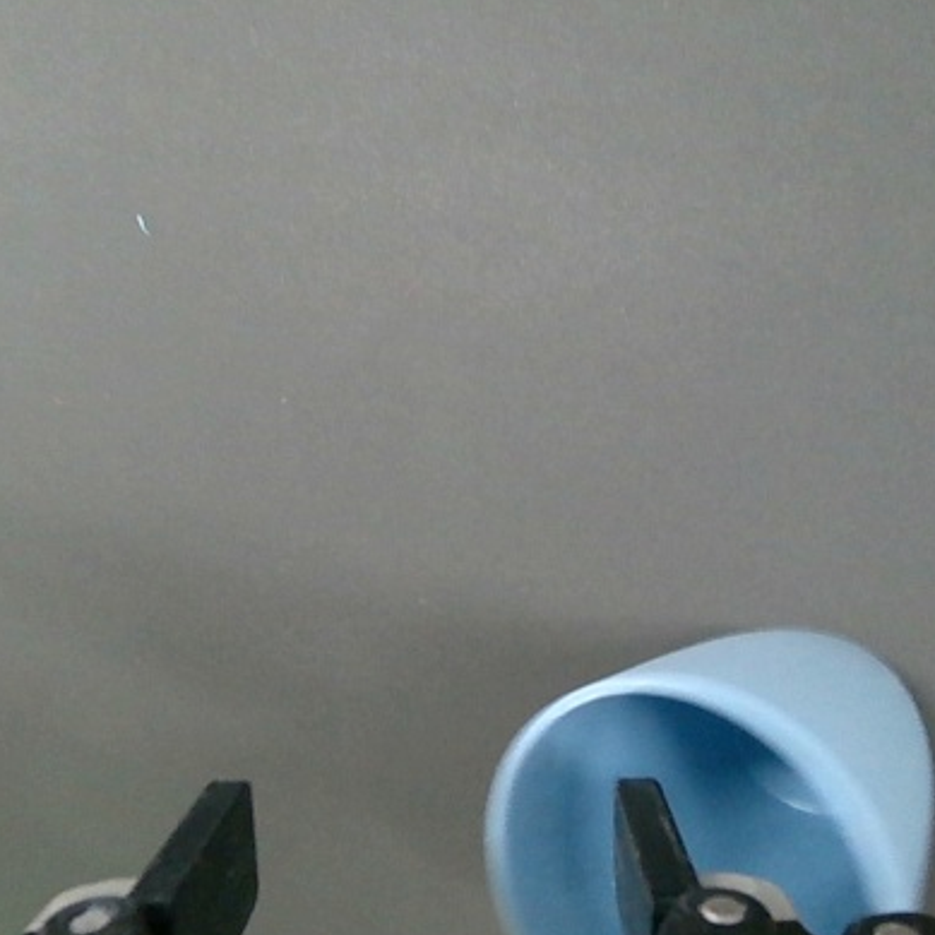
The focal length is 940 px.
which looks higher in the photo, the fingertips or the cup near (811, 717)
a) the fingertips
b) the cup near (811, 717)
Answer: b) the cup near (811, 717)
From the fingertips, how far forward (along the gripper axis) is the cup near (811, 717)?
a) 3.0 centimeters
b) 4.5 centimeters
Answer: a) 3.0 centimeters
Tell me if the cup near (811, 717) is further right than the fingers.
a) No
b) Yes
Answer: b) Yes
